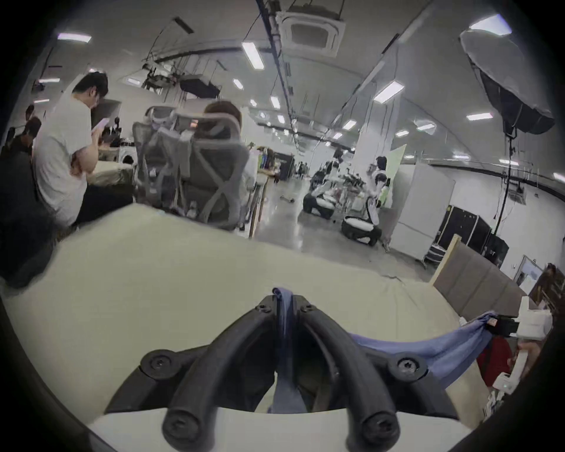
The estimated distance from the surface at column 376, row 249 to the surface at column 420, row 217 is 1.0 metres.
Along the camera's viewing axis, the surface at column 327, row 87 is 4.9 metres out.
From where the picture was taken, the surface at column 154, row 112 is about 0.7 metres away.
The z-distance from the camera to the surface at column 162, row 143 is 0.6 metres.
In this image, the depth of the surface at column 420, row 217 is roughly 2.4 metres.
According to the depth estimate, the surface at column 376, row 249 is 2.6 metres from the camera.
